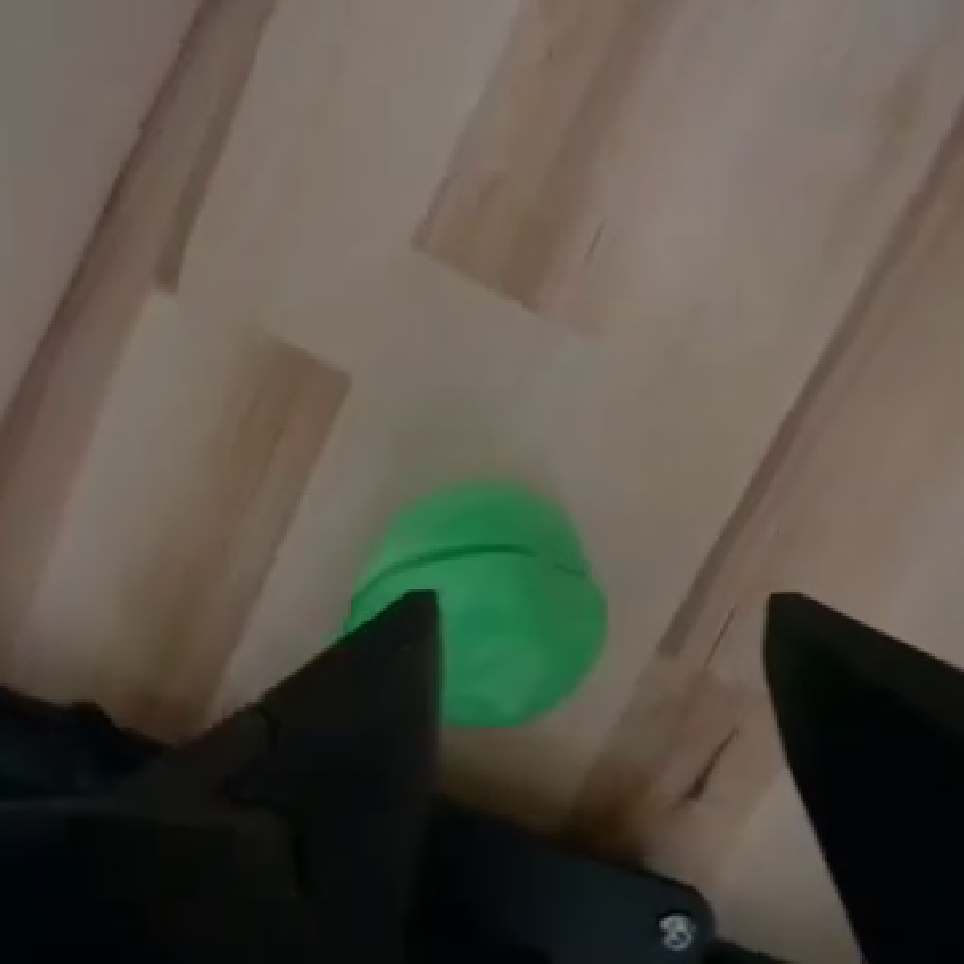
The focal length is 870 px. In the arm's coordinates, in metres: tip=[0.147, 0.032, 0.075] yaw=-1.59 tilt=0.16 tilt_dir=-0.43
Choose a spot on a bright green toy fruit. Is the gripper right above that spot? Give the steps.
Bright green toy fruit: at (483, 547)
Where the gripper would land: (557, 520)
Offset right in the picture: about -0.015 m
Offset up in the picture: about 0.000 m
Picture right, in the arm's axes = (cos(yaw), sin(yaw)) = (cos(-1.59), sin(-1.59)) = (-0.019, -1.000)
Picture up, in the arm's axes = (-sin(yaw), cos(yaw)) = (1.000, -0.019)
Move = offset right * picture right + offset up * picture up = -0.015 * (-0.019, -1.000) + 0.000 * (1.000, -0.019) = (0.000, 0.015) m
New position = tip + move = (0.147, 0.032) + (0.000, 0.015) = (0.147, 0.047) m
Distance to move = sqrt(0.000^2 + 0.015^2) = 0.015 m
Lined up (within 0.02 m)? 0.015 < 0.02, so yes
